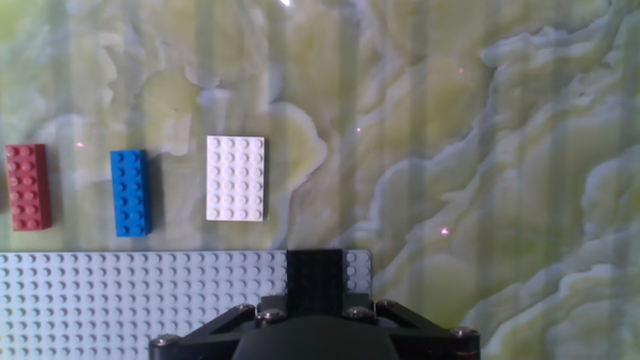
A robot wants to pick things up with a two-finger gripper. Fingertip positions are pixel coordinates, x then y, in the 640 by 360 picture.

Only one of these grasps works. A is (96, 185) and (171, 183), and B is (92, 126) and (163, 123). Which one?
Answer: A

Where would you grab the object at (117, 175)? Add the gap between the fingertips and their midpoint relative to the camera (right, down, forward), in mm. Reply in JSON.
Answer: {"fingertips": [[99, 194], [169, 190]], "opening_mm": 39, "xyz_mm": [-106, 9, 254]}

